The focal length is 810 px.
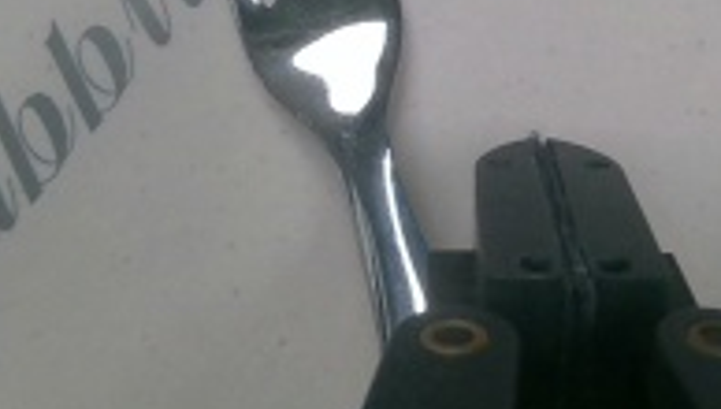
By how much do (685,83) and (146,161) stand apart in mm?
80

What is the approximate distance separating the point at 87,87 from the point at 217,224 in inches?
1.18

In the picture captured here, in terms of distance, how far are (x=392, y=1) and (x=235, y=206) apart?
0.038 metres

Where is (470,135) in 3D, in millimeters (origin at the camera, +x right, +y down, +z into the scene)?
(16, -10, 116)

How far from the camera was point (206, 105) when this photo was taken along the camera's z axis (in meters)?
0.122

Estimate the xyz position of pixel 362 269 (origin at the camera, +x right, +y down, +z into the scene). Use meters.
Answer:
(0.001, 0.009, 0.114)

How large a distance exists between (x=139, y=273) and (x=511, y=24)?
0.065m

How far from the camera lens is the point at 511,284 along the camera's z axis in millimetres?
75

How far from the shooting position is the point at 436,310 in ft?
0.246

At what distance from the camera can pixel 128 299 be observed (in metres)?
0.119

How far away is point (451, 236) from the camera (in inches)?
4.26

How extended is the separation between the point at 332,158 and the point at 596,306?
53 millimetres

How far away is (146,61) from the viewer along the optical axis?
125 mm

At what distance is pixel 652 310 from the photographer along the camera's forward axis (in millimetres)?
74

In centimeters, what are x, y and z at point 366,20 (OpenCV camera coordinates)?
(0.1, -2.8, 12.1)

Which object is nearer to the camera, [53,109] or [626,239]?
[626,239]

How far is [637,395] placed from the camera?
0.076m

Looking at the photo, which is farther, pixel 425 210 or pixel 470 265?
pixel 425 210

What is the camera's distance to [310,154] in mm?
119

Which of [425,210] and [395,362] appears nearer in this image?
[395,362]
